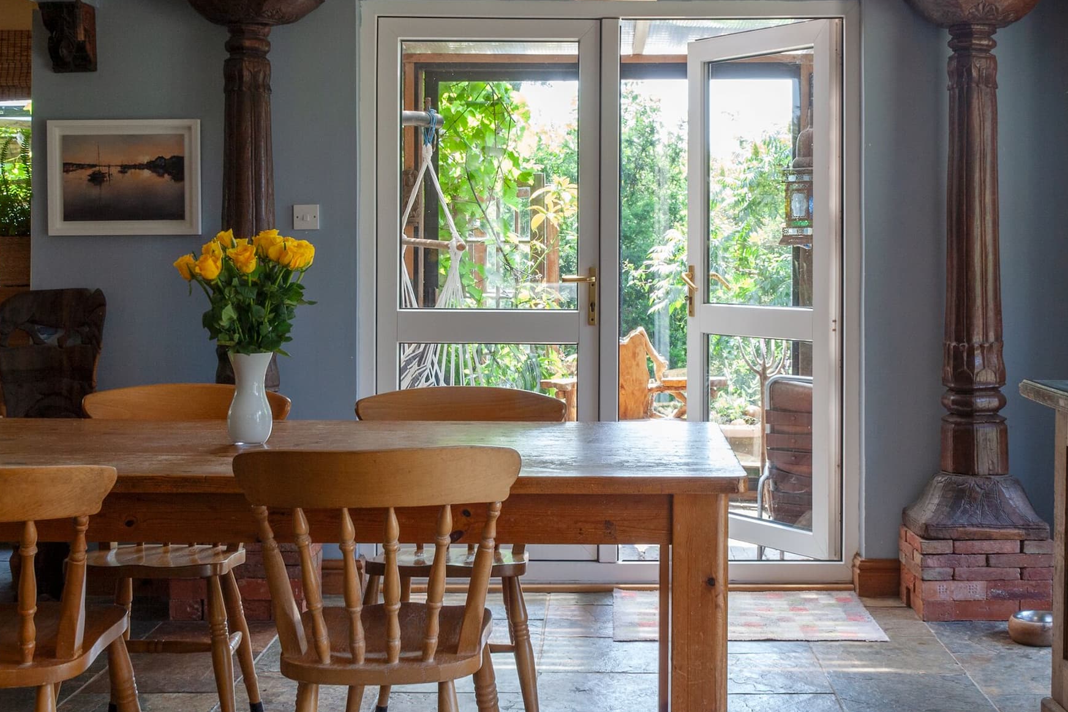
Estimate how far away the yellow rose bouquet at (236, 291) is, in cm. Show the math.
Edges: (174, 265), (311, 265)
Actual size ≈ 30.9 cm
Size in pixels = 311 - 174 = 137 px
Focal length ≈ 1230 px
Distance from the camera = focal length * actual size / size in pixels = 1230 * 30.9 / 137 = 277.4 cm
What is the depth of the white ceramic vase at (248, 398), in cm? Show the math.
Edges: (251, 353), (249, 444)
Actual size ≈ 20.8 cm
Size in pixels = sqrt((251 - 249)^2 + (444 - 353)^2) = 91 px
Distance from the camera = focal length * actual size / size in pixels = 1230 * 20.8 / 91 = 281.1 cm
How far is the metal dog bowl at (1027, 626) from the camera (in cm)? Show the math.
Edges: (1007, 628), (1053, 628)
Actual size ≈ 14.6 cm
Size in pixels = 1053 - 1007 = 46 px
Distance from the camera = focal length * actual size / size in pixels = 1230 * 14.6 / 46 = 390.4 cm
